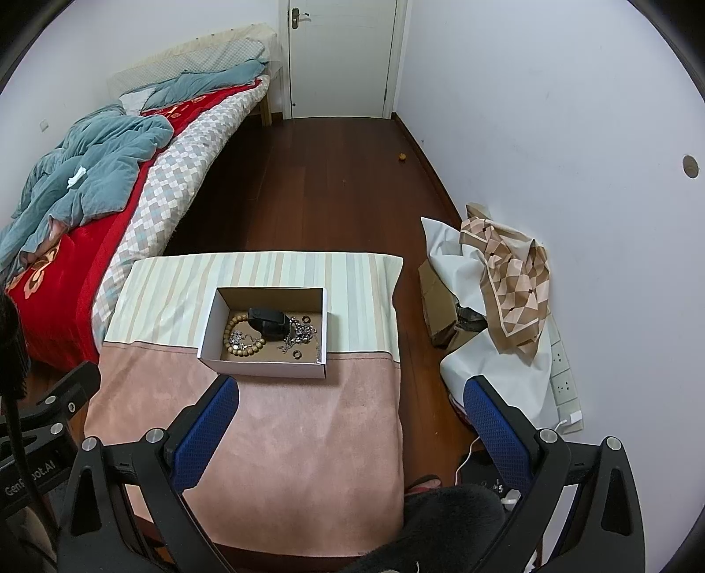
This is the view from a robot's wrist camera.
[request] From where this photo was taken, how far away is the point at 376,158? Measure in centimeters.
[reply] around 155.6 cm
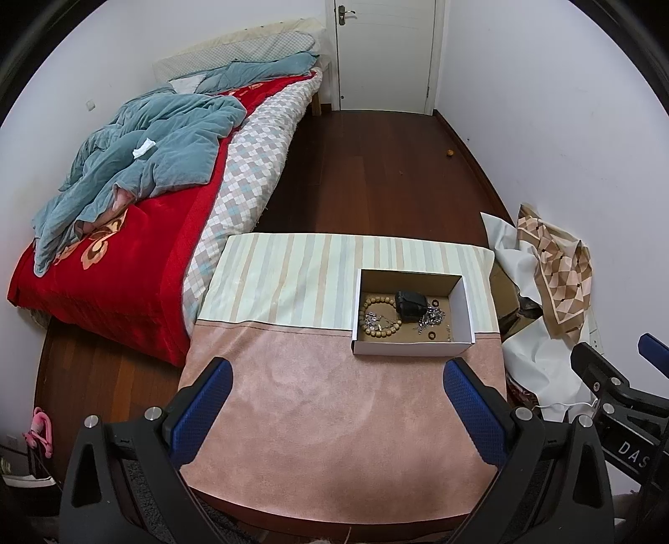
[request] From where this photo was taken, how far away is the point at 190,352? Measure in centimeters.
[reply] around 40.0 cm
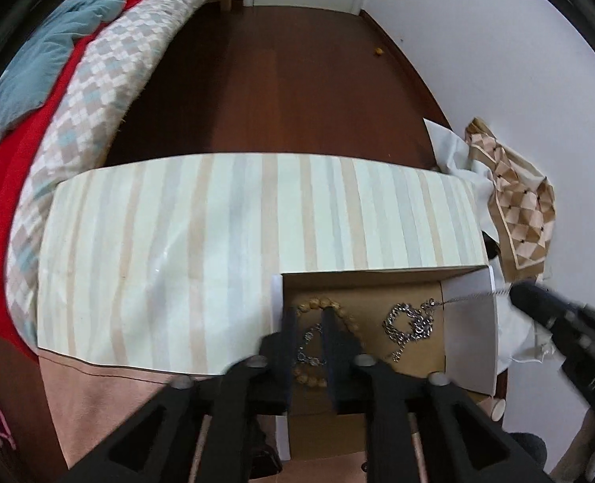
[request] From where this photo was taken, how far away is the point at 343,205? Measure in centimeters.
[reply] around 23.0 cm
